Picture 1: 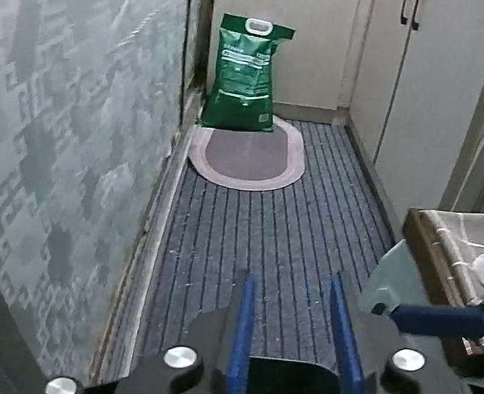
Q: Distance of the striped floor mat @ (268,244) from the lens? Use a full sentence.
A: Looking through the camera, the striped floor mat @ (268,244) is about 1.004 meters away.
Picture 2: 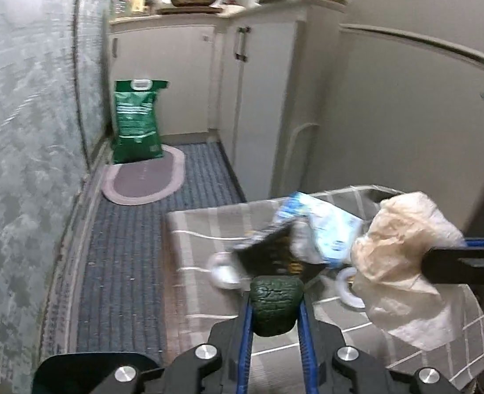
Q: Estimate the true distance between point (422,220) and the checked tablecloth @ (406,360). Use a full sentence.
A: Taking depth into account, point (422,220) and the checked tablecloth @ (406,360) are 0.120 meters apart.
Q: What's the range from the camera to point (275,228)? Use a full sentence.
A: Looking through the camera, point (275,228) is about 0.200 meters away.
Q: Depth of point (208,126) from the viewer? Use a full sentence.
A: Along the camera's viewing axis, point (208,126) is 1.504 meters out.
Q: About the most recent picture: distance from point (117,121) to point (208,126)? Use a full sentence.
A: In the real scene, point (117,121) and point (208,126) are separated by 0.513 meters, point to point.
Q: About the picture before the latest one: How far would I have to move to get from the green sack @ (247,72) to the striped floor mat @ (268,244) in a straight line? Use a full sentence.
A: Between the green sack @ (247,72) and the striped floor mat @ (268,244), the distance is 0.701 meters.
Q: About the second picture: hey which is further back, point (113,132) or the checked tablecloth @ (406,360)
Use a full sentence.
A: From the camera's viewpoint, the farther of point (113,132) and the checked tablecloth @ (406,360) is point (113,132).
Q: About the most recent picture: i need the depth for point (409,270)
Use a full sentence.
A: By my estimate, point (409,270) is 0.107 meters from the camera.
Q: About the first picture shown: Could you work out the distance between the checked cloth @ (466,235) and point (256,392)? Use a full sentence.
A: As the crow flies, the checked cloth @ (466,235) to point (256,392) is 0.298 meters.
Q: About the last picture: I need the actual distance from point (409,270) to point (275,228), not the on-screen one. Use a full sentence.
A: Measured point to point, point (409,270) and point (275,228) are 0.108 meters apart.
